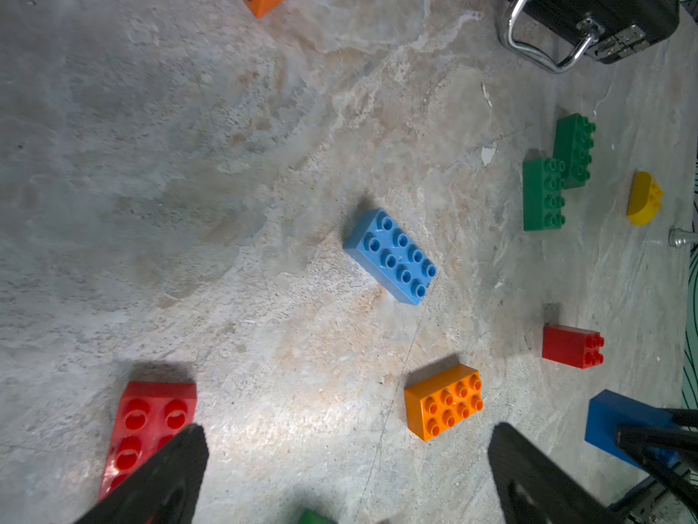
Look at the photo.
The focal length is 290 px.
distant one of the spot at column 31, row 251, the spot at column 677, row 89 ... spot at column 677, row 89
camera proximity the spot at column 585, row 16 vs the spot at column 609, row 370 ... spot at column 585, row 16
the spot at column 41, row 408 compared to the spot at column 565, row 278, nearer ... spot at column 41, row 408
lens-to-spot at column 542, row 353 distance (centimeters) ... 31.7
